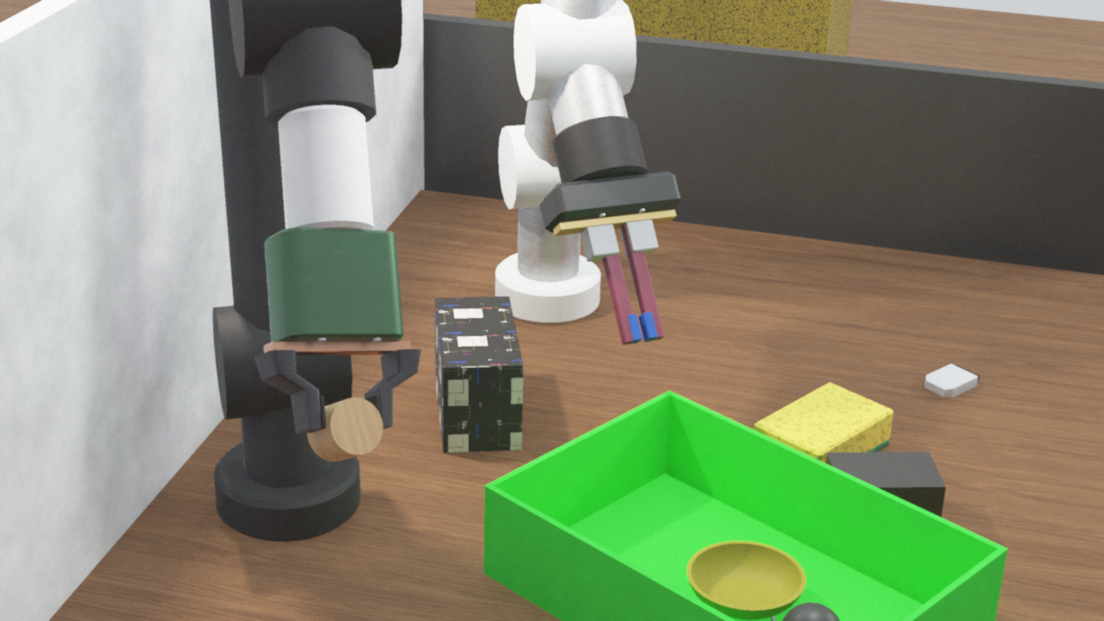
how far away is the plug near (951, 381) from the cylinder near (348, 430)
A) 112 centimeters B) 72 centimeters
B)
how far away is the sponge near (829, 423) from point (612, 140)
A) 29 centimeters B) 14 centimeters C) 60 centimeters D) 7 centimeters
A)
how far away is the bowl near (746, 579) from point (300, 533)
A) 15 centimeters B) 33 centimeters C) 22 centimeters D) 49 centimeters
B)
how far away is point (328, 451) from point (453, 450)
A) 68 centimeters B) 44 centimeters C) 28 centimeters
B)
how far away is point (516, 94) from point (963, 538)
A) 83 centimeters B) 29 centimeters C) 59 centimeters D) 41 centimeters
A)
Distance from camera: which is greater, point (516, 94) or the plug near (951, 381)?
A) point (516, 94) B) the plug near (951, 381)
A)
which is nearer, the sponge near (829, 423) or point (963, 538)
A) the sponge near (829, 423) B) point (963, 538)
B)
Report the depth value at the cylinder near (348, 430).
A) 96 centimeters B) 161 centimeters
A)
